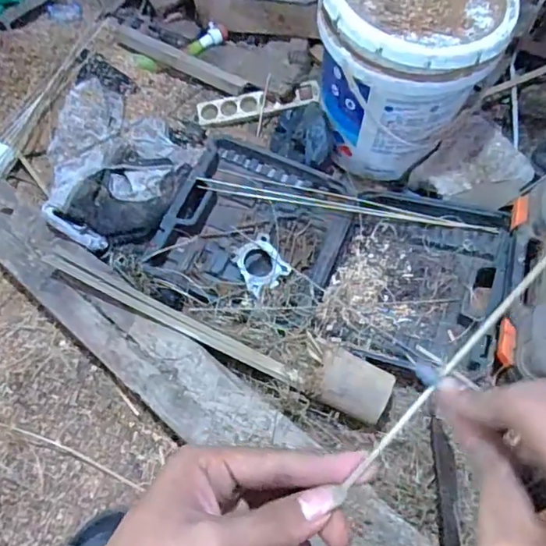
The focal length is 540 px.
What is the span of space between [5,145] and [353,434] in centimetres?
88.5

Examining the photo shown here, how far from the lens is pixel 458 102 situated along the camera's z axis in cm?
90.8

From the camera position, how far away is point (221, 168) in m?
1.019

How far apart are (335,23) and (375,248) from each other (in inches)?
14.59

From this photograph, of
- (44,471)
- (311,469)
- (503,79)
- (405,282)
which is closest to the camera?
(311,469)

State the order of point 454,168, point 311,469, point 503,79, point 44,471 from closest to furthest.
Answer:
point 311,469
point 44,471
point 454,168
point 503,79

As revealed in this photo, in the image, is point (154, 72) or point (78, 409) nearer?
point (78, 409)

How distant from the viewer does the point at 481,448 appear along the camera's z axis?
0.805 ft

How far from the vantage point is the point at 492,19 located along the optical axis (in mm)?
838

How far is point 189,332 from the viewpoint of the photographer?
33.08 inches

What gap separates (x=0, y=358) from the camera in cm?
90.3

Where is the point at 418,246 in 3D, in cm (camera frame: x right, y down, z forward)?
(25.2, -4.5, 93.8)

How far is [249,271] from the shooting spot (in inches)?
36.29

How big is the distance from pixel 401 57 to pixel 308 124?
28.0cm

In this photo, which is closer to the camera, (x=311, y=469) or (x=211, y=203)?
(x=311, y=469)

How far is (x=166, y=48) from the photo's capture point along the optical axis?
4.231ft

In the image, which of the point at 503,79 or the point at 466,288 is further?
the point at 503,79

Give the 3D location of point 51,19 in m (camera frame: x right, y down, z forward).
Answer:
(-0.549, -0.630, 1.344)

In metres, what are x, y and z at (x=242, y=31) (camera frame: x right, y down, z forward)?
(-0.078, -0.612, 1.374)

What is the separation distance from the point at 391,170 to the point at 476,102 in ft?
0.651

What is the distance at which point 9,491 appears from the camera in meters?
0.786

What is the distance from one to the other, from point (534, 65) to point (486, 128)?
343 millimetres

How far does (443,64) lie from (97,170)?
63.3 centimetres
